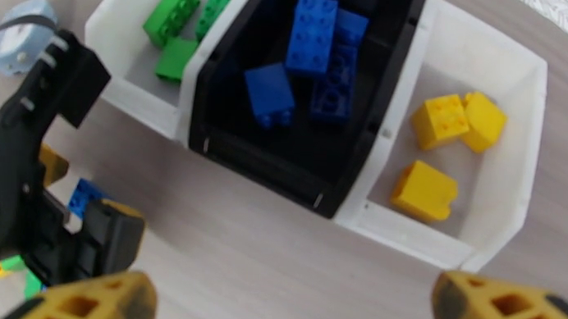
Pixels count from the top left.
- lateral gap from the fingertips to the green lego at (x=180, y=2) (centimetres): 11 to the left
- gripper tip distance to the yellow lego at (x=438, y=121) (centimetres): 20
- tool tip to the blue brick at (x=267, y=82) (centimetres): 19
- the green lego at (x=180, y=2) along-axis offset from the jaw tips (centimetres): 26
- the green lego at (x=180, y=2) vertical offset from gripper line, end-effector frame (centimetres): 5 up
